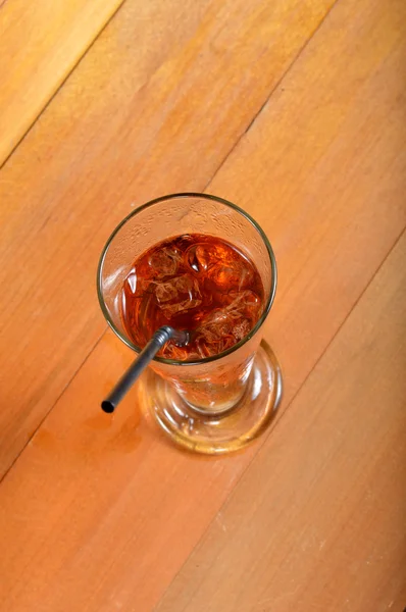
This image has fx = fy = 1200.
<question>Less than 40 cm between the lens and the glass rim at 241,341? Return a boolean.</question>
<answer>false</answer>
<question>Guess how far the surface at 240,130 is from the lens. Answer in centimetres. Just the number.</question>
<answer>65.1</answer>
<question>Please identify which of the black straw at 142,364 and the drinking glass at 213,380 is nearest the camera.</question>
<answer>black straw</answer>
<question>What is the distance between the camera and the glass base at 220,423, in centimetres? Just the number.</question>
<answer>64.7</answer>
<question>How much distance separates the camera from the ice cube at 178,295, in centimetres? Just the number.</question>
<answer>58.4</answer>
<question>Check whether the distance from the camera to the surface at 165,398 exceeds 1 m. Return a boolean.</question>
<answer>false</answer>
